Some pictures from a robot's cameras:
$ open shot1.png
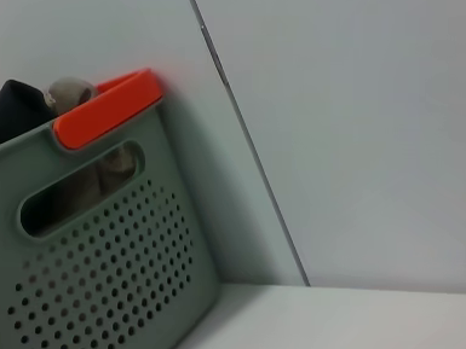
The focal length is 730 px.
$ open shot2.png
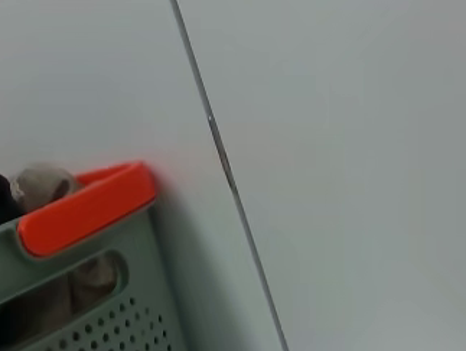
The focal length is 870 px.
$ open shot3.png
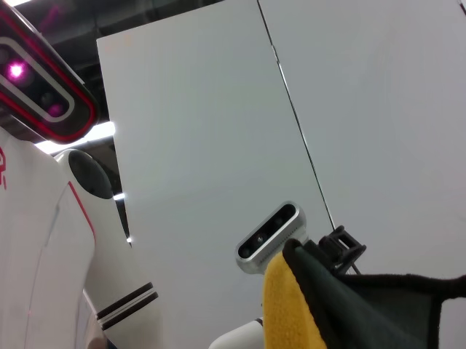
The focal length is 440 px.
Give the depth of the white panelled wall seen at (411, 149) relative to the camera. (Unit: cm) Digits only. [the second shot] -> 43
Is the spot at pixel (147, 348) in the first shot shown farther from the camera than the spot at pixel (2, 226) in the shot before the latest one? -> Yes.
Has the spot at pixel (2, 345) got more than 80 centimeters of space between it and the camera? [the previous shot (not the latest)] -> No.
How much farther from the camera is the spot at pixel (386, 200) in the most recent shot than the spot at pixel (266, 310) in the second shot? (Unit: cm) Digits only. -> 29
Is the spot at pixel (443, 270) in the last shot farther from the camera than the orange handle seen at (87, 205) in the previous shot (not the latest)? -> Yes.
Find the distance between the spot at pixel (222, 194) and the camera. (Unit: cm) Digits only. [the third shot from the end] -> 57
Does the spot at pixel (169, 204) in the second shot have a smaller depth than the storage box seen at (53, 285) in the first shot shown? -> No.
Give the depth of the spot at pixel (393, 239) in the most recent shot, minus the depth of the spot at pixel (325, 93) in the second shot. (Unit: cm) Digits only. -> 35
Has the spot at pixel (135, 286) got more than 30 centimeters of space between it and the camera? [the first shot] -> Yes.
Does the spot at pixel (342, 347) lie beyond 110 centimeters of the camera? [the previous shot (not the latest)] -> No.
